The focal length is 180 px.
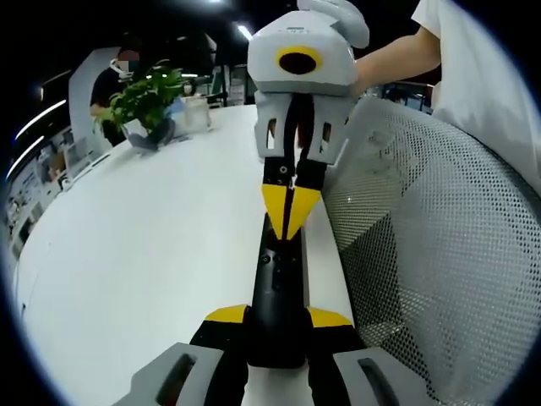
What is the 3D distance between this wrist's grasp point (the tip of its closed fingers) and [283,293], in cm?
0.8

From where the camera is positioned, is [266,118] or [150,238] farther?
[150,238]

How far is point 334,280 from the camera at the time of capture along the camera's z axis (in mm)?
144

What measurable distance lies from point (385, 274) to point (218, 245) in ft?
0.527

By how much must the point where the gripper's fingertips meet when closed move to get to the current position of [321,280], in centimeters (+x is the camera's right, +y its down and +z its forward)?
(3.8, 0.2, 2.1)

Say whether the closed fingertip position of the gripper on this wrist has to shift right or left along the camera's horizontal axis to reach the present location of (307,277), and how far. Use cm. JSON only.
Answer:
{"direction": "right", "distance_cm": 2.6}

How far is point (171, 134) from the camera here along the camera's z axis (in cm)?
46.8

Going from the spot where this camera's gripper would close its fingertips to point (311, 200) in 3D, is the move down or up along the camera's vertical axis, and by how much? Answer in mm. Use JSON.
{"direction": "up", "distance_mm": 65}

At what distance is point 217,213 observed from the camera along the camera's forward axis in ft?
0.684

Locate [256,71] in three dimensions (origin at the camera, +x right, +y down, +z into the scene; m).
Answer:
(-0.016, -0.103, 0.092)

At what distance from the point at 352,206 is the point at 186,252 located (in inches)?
7.61

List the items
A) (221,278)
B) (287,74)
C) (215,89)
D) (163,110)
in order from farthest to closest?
(215,89), (163,110), (221,278), (287,74)

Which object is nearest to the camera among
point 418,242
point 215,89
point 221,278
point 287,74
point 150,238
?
point 287,74

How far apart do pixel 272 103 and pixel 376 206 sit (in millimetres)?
142

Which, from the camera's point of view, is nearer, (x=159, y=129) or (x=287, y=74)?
(x=287, y=74)

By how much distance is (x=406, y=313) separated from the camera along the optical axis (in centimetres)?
9.9

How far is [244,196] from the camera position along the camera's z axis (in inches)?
9.29

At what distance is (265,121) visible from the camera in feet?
0.417

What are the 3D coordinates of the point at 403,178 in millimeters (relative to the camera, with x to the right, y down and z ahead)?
(122, -40, 143)

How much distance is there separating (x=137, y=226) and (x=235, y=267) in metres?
0.163

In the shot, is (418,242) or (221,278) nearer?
(418,242)

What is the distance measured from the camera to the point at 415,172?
130 millimetres

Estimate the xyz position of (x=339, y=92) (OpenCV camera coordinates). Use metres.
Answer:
(0.045, -0.095, 0.104)

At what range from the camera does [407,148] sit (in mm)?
142

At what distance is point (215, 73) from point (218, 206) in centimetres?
173.0

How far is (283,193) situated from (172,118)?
592mm

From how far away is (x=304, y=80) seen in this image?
0.097 metres
